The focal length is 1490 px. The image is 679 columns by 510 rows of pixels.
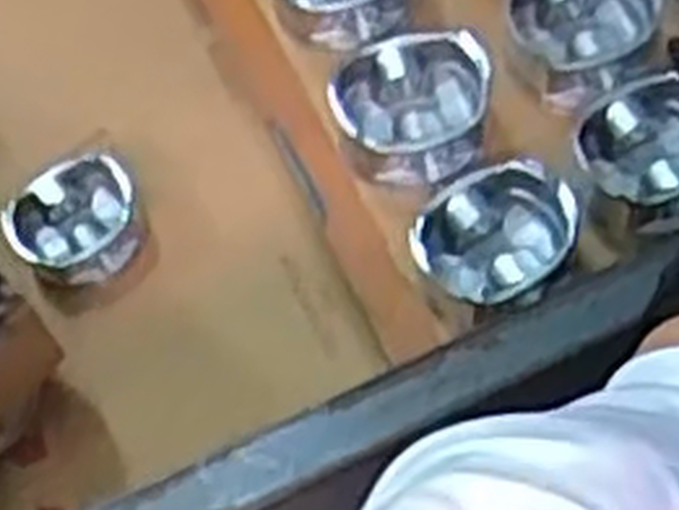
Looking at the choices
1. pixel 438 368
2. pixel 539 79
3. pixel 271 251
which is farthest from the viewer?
pixel 271 251

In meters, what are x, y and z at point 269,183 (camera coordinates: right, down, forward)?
(-0.043, -0.044, 0.930)

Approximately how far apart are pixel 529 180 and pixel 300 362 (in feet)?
0.88

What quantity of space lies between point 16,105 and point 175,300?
177 millimetres

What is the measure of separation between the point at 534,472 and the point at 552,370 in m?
0.16

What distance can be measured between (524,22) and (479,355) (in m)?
0.32

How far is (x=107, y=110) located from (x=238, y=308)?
0.546ft

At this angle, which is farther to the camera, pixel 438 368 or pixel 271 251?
pixel 271 251

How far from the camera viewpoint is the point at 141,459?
891mm

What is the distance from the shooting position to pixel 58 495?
2.887ft

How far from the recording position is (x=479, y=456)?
303mm

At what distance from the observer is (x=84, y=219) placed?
0.90 meters

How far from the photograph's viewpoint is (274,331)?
2.981 feet

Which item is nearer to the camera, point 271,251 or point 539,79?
point 539,79

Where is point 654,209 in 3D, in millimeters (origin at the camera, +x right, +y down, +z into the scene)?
(145, -21, 680)

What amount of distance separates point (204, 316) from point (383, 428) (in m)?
0.47

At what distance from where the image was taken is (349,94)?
28.56 inches

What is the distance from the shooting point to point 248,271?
916 millimetres

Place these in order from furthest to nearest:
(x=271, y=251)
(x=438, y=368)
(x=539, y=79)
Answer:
(x=271, y=251)
(x=539, y=79)
(x=438, y=368)

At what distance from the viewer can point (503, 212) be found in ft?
2.26

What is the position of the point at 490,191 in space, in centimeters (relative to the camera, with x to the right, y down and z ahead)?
(7.0, -2.9, 68.1)

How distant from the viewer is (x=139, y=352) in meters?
0.91
